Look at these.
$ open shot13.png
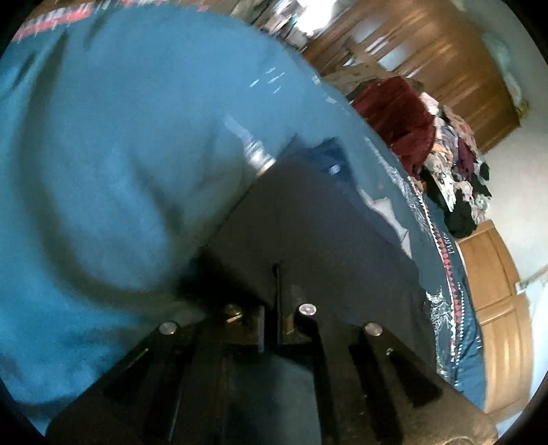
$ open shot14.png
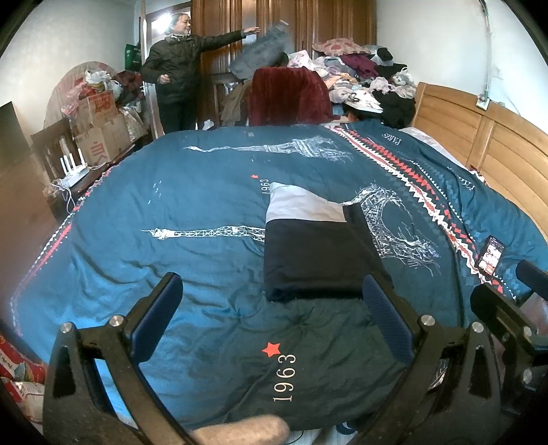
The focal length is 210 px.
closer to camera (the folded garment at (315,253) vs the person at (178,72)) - the folded garment
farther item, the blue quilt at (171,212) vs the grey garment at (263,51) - the grey garment
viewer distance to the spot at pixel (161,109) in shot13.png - 14.1 centimetres
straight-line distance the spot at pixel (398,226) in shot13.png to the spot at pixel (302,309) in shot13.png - 47.2 centimetres
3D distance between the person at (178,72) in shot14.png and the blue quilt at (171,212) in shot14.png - 121.0 centimetres
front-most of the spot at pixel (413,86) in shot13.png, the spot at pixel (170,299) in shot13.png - the spot at pixel (170,299) in shot13.png
